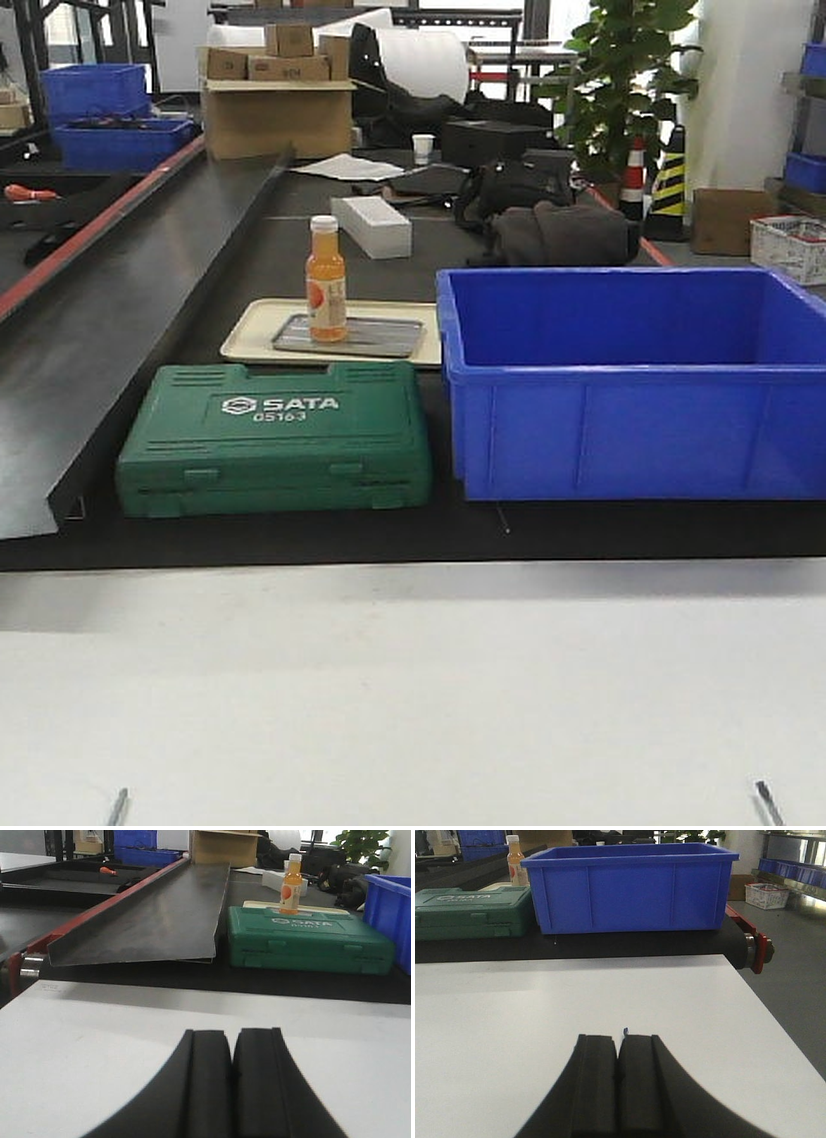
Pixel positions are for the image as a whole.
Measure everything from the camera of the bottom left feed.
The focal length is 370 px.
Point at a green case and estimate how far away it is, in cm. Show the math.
Position in the image: (308, 945)
Opposite edges: (229, 936), (395, 947)
Apparent size = sqrt((395 - 229)^2 + (947 - 936)^2) = 166 px
Physical size: about 33.9 cm
Distance from the camera = focal length * physical size / apparent size = 370 * 33.9 / 166 = 75.6 cm
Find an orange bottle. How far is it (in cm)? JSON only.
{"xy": [292, 885], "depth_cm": 118.2}
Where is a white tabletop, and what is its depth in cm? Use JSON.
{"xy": [98, 1044], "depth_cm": 52.8}
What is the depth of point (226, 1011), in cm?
65.6
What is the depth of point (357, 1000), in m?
0.744
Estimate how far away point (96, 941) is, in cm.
78.7
